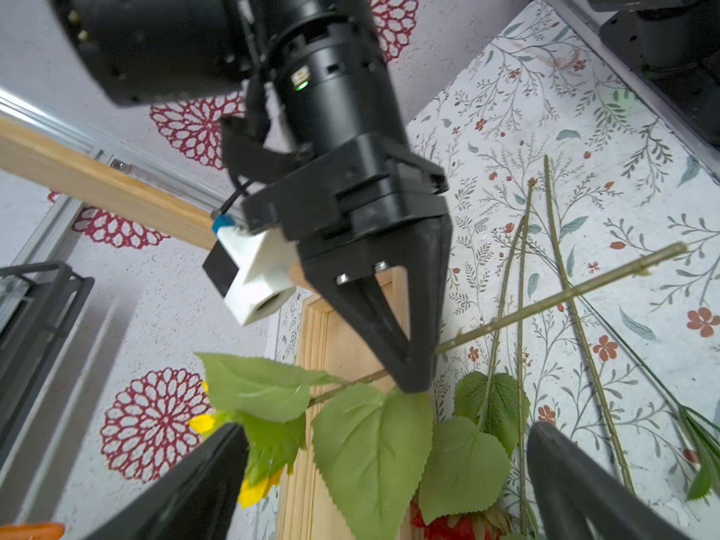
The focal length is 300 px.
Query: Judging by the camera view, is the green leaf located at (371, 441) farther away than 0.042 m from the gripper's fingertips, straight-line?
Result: yes
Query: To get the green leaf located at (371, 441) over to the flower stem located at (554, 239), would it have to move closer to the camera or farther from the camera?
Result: farther
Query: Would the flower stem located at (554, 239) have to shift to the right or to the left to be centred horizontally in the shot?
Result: left
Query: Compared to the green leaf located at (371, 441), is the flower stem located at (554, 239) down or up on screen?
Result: up
